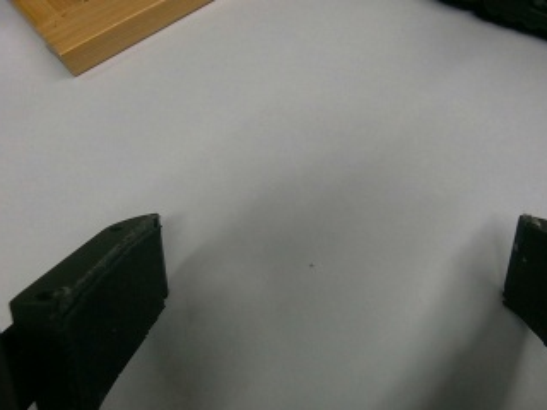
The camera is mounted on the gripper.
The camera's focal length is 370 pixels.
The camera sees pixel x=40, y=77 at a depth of 14.3cm.
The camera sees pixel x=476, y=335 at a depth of 9.0cm.
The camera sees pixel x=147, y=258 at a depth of 8.2cm.
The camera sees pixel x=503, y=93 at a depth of 12.4cm.
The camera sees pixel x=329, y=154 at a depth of 12.0cm.
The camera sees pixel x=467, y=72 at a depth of 13.1cm.
